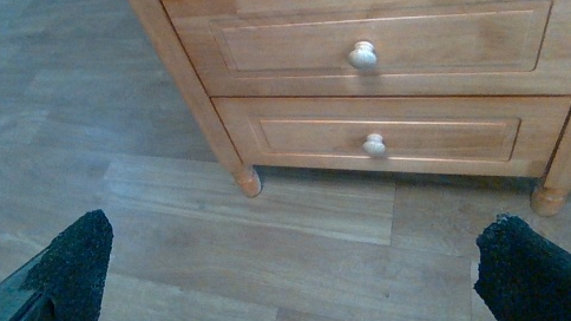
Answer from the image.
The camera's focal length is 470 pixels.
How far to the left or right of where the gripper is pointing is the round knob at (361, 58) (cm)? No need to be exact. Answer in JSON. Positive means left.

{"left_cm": -9}

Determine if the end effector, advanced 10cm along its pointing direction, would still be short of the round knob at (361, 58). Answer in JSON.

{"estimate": true}

